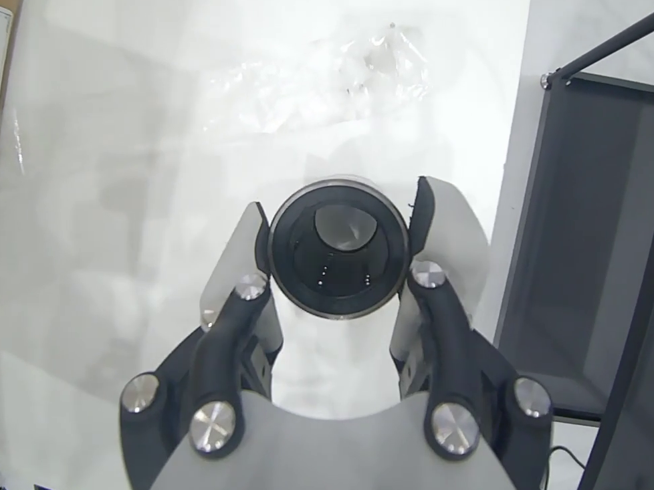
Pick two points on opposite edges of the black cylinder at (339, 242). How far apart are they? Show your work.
Real size ~ 4.8 cm
Edges: (339, 178), (339, 319)
Apparent size = 319 - 178 = 141 px
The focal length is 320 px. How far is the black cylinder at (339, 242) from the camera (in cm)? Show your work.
Distance from the camera = focal length * real size / apparent size = 320 * 4.8 / 141 = 10.9 cm
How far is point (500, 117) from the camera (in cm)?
17.1
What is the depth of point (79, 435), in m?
0.224
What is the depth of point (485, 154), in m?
0.174
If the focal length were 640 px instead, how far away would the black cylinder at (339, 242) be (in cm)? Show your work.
Distance from the camera = focal length * real size / apparent size = 640 * 4.8 / 141 = 21.8 cm
